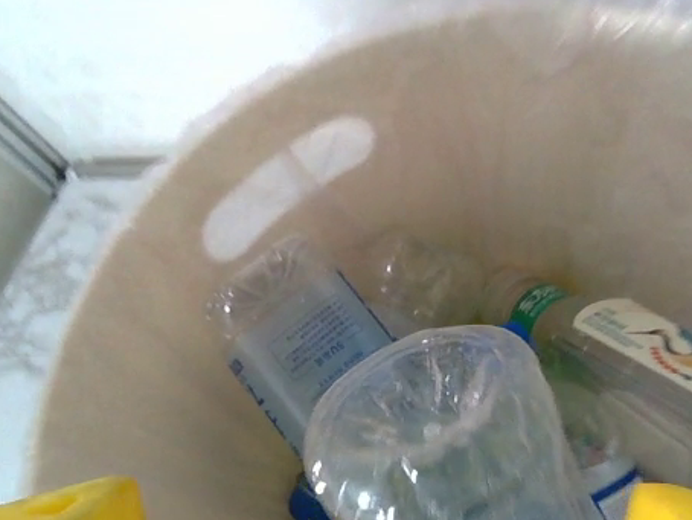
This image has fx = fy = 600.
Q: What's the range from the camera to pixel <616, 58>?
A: 20.5 cm.
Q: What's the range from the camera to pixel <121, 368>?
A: 21.7 cm.
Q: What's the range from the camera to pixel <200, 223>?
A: 24.4 cm.
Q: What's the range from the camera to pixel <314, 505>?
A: 29.3 cm.
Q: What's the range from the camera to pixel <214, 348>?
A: 25.6 cm.
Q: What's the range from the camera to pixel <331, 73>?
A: 23.7 cm.
